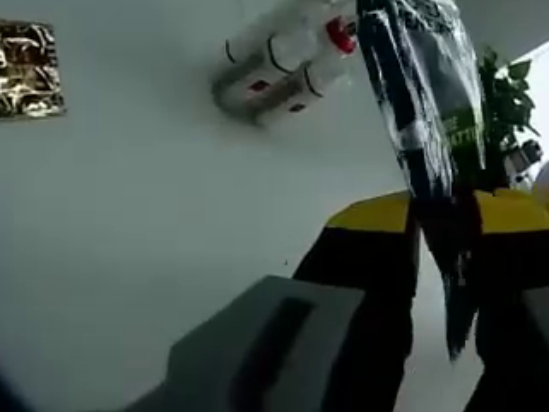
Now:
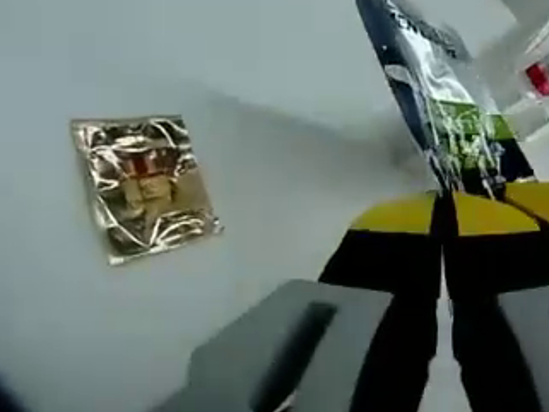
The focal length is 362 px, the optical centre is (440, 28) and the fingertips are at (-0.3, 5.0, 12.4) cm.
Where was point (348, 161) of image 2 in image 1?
[181, 92]
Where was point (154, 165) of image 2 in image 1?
[28, 57]
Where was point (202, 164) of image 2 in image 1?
[61, 63]
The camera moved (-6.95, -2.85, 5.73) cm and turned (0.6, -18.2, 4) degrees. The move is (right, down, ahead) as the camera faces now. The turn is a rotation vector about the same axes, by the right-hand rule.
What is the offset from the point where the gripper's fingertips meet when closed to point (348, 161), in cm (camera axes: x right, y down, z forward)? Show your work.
In image 1: (181, 92)
Lens distortion: too large to triangulate
Depth ≈ 23.4 cm
Right of the camera ≈ -6.4 cm
Down from the camera ≈ 9.2 cm
From the fingertips = (right, down, depth) - fingertips = (-6.4, 9.2, 23.4) - (-0.3, 5.0, 12.4) = (-6.1, 4.2, 11.0) cm
Between the fingers? no
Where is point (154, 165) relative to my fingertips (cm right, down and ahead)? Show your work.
In image 1: (28, 57)
Lens distortion: too large to triangulate
Depth ≈ 11.8 cm
Right of the camera ≈ -13.1 cm
Down from the camera ≈ 6.3 cm
From the fingertips = (right, down, depth) - fingertips = (-13.1, 6.3, 11.8) - (-0.3, 5.0, 12.4) = (-12.8, 1.3, -0.6) cm
Between the fingers? no
